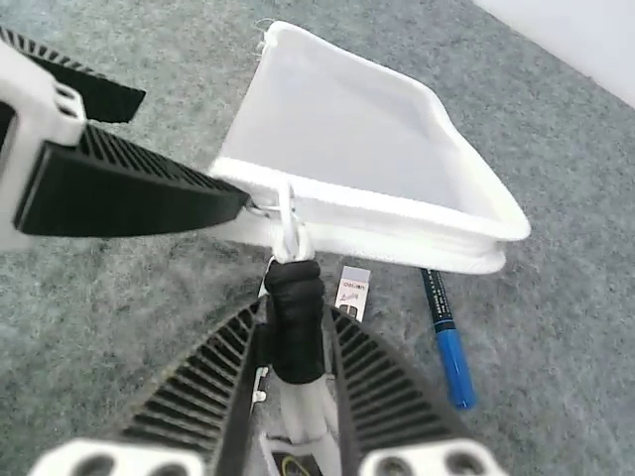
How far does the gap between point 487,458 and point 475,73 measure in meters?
0.36

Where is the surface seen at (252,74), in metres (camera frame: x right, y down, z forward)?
(-0.055, -0.120, 0.330)

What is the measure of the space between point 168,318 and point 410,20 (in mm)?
320

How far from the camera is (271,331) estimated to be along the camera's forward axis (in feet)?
0.40

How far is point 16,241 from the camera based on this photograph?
0.11m

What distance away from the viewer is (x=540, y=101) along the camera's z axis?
1.198 feet

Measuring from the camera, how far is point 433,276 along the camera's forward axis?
0.864 feet

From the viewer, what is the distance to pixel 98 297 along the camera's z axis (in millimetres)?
238

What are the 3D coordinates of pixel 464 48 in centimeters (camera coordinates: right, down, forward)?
(11.8, -16.3, 38.4)

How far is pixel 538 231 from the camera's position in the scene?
0.988 feet

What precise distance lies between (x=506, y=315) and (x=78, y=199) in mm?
237

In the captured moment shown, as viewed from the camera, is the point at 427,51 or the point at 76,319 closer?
the point at 76,319

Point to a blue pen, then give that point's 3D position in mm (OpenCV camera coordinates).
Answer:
(448, 341), at (66, 56, 243)

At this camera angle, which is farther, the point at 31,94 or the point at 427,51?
the point at 427,51

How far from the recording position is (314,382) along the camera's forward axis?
12.7 centimetres

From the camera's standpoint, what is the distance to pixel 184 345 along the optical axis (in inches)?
9.08

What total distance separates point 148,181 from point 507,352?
21.9 centimetres

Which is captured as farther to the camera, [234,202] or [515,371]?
[515,371]
